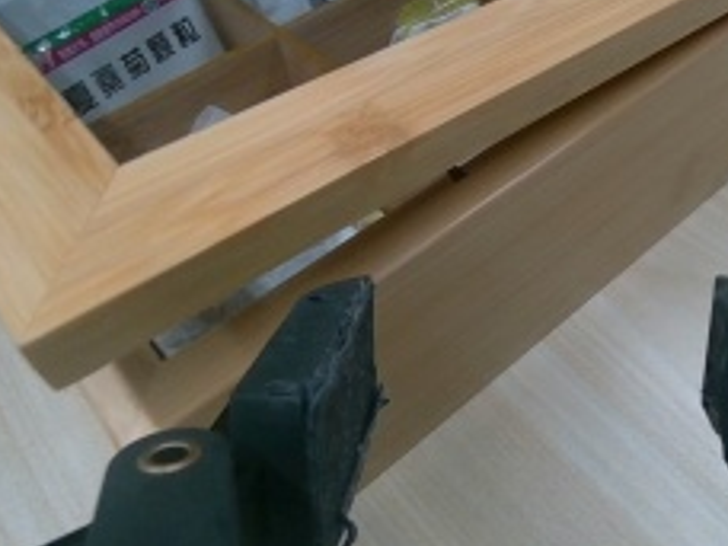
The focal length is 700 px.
**How far off is the lid @ <445, 103> from point <713, 263>?**
12.6 cm.

**How far away from the viewer does point <560, 343> sit?**
19.8 cm.

**Based on this photo, what's the distance between point <563, 68> and point <637, 362>?**
9.5 cm.

